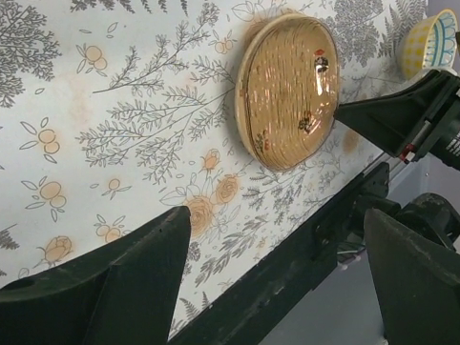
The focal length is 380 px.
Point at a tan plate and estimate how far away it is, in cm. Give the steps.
Pixel: (288, 81)
Endpoints: (287, 13), (287, 169)
Span in the image = 169 - 13 = 156 px
Real span ≈ 15.1 cm
Depth = focal length · real span / span in the image = 380 · 15.1 / 156 = 36.8 cm
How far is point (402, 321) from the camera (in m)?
0.103
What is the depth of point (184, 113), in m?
0.307
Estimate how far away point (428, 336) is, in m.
0.086
